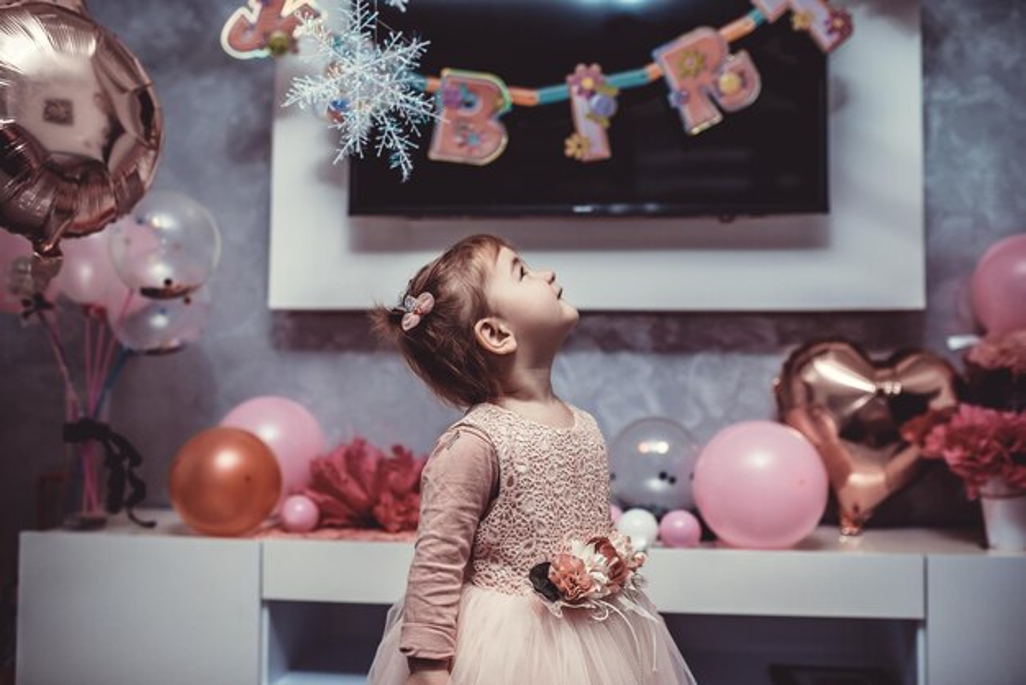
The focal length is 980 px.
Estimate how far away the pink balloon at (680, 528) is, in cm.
210.4
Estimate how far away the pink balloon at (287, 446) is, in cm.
233.4
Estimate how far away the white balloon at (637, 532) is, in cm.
207.6
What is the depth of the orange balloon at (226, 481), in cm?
211.5
